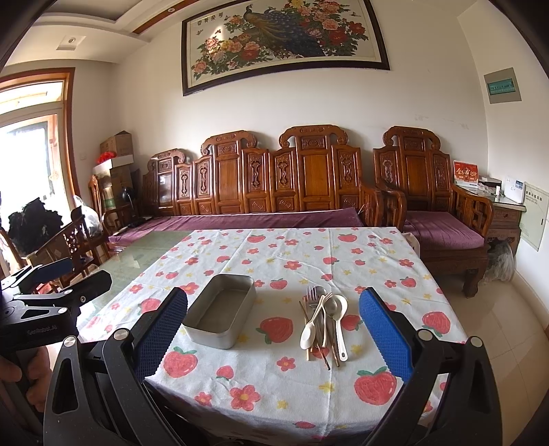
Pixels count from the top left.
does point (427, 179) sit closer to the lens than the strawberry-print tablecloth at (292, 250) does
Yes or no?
No.
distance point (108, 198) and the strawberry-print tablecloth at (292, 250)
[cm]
199.0
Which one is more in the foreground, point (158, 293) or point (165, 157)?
point (158, 293)
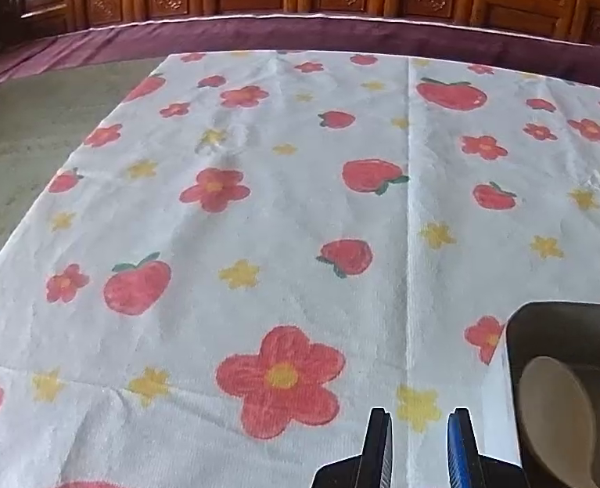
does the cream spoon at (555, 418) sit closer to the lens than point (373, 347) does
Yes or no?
Yes.
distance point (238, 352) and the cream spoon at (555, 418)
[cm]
17.3
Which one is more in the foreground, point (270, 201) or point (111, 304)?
point (111, 304)
